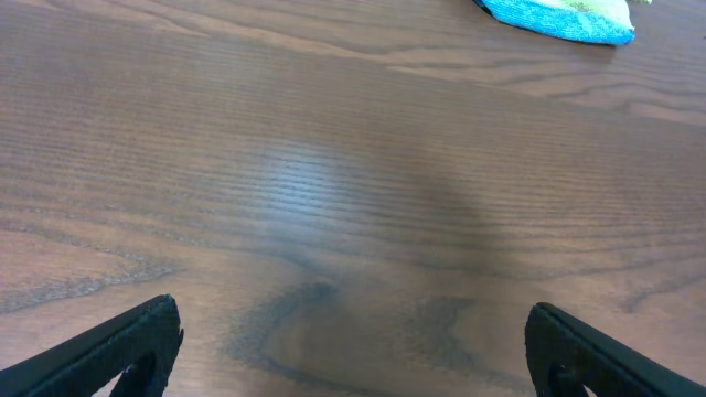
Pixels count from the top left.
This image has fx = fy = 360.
State the lateral offset of the cloth at (589, 21) with respect to the gripper tips. In m, please.
It comes to 0.230 m to the right.
I'd like the distance from the camera to the cloth at (589, 21). In m, please.
Its depth is about 0.343 m.
Which direction along the image's vertical axis must the gripper shift to point at the cloth at (589, 21)?
It's up.
